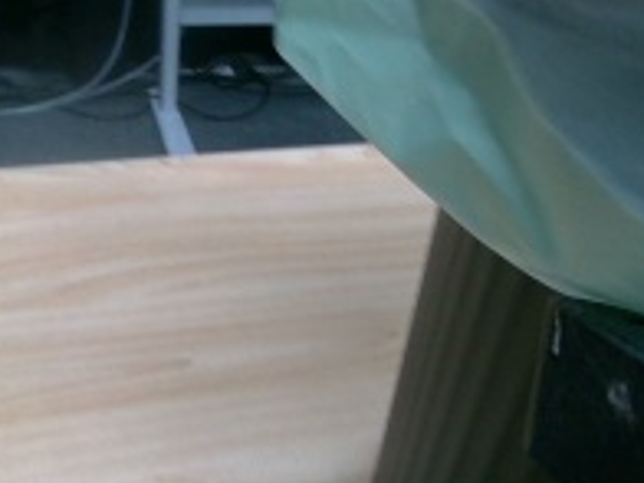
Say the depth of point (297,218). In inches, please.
It's roughly 16.0 inches from the lens.

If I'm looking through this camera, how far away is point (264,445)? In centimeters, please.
Its depth is about 27.2 centimeters.

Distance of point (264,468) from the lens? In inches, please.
Depth: 10.4 inches.

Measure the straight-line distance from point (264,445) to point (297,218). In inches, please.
Estimated: 6.4 inches.

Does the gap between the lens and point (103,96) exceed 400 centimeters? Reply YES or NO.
NO.

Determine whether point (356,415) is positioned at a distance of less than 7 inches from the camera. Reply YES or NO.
NO.

